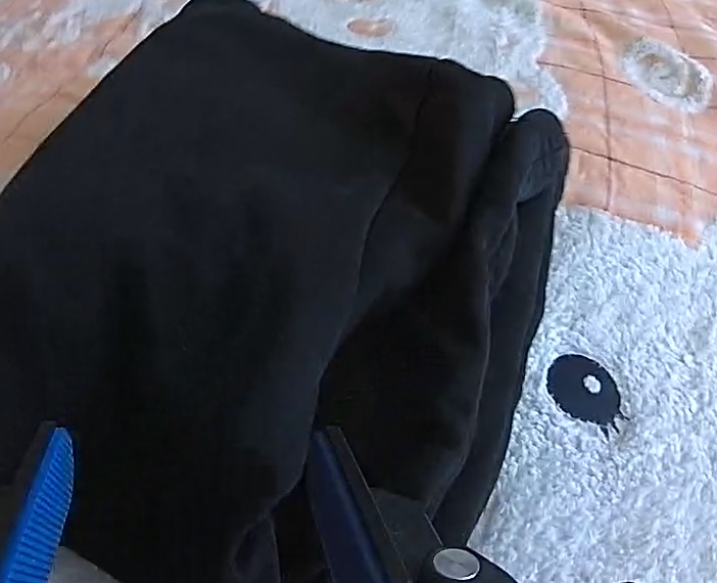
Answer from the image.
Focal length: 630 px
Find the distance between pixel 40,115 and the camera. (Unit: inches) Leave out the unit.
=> 13.0
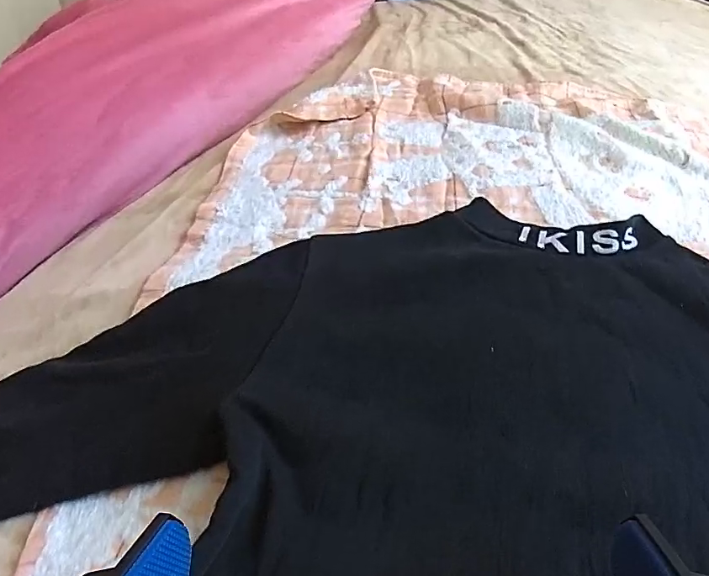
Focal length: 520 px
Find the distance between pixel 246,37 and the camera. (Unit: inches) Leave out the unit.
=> 23.5
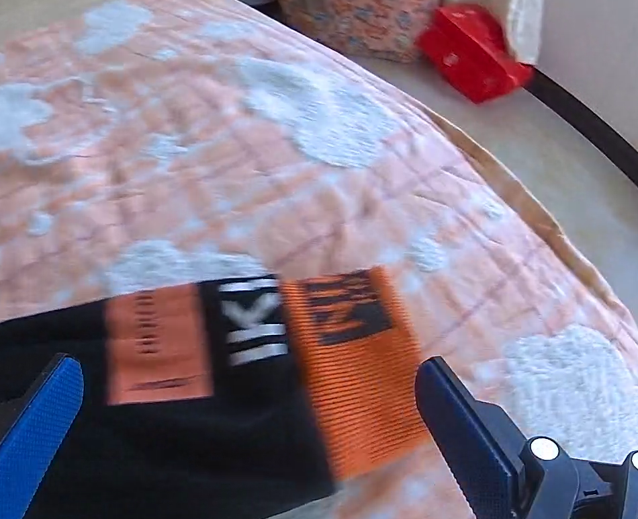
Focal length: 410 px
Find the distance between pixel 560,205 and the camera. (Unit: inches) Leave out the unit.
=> 37.9
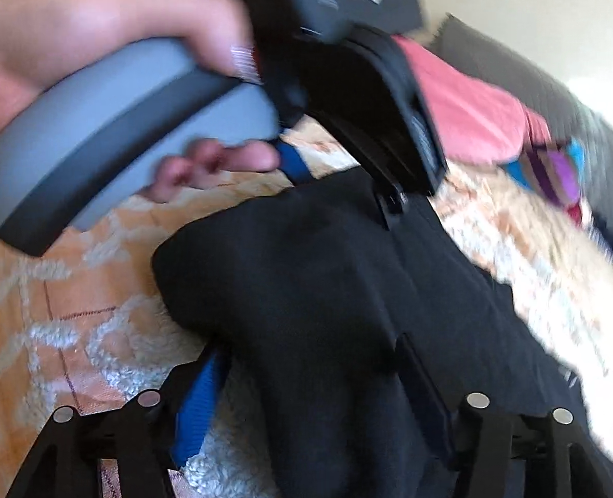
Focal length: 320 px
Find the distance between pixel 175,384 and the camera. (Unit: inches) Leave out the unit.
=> 3.2
